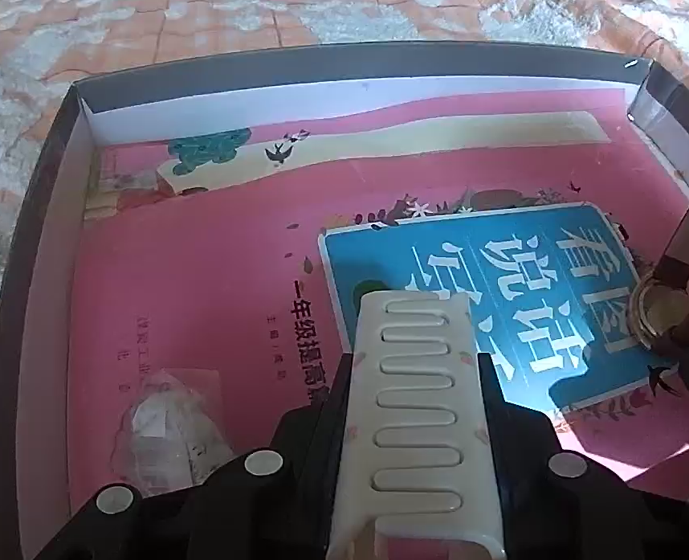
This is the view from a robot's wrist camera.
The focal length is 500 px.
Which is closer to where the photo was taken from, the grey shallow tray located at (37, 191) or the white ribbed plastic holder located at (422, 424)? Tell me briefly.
the white ribbed plastic holder
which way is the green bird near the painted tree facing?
That bird is black, not green.
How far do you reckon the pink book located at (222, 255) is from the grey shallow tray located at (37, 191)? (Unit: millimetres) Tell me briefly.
roughly 71 millimetres
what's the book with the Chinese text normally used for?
It's for reading and studying, likely as a school workbook.
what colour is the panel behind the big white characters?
Blue
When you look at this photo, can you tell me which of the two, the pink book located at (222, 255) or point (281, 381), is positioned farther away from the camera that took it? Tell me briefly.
The pink book located at (222, 255) is the farther one.
